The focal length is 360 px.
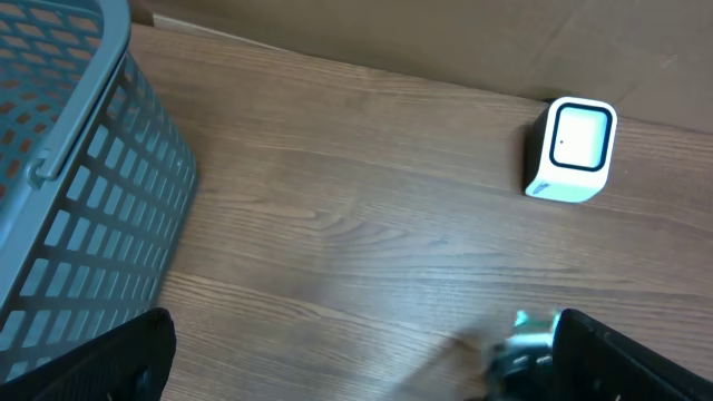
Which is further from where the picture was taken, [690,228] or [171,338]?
[690,228]

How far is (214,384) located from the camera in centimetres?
44.8

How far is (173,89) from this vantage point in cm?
57.4

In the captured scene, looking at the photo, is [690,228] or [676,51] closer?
[676,51]

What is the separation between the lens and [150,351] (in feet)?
0.279

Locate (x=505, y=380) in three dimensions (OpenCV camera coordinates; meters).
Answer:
(0.137, 0.167, 0.337)

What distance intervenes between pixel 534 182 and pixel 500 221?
6.9cm

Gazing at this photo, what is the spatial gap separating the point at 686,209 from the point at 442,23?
0.443m

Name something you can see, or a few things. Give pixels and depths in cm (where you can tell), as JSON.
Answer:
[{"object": "scanner", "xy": [570, 150], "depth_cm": 46.8}, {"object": "grey mesh basket", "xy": [67, 224]}, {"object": "packet", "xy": [534, 326]}]

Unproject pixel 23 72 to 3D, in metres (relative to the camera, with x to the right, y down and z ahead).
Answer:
(-0.467, -0.181, 0.501)

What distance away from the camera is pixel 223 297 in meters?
0.479

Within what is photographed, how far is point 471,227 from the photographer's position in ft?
1.672

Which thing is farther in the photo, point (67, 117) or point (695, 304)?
point (695, 304)

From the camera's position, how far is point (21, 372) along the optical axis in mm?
261

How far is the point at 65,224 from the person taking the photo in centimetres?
26.8

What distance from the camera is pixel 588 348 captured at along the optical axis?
7.5cm

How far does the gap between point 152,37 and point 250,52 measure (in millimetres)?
172

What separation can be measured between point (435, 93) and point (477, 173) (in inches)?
5.79
